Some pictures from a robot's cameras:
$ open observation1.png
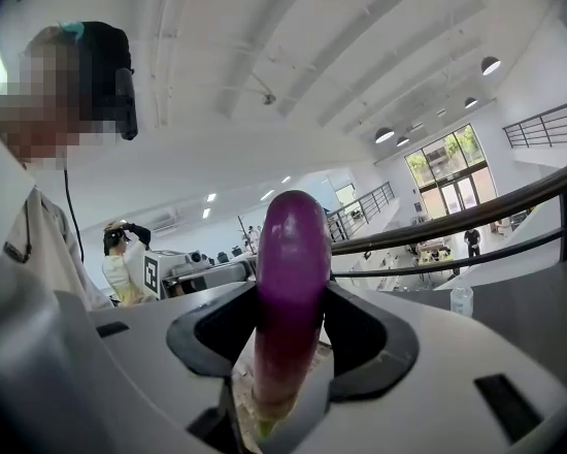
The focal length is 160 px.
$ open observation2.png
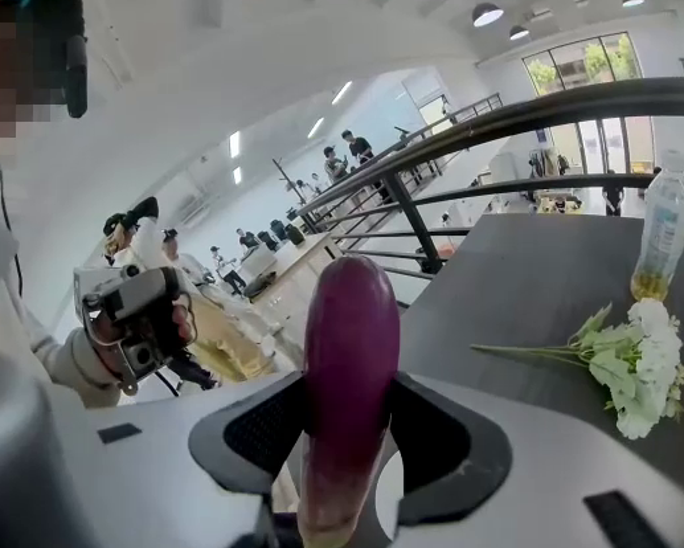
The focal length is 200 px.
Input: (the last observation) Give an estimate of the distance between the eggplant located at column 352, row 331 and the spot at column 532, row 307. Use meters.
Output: ~0.3 metres
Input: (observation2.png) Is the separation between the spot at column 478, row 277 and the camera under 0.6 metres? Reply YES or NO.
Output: YES
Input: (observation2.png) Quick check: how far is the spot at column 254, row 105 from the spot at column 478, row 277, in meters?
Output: ~2.6 metres
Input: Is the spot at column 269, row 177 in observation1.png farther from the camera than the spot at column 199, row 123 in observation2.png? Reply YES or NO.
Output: YES
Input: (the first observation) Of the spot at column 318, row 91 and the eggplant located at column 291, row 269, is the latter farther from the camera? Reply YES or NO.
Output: NO
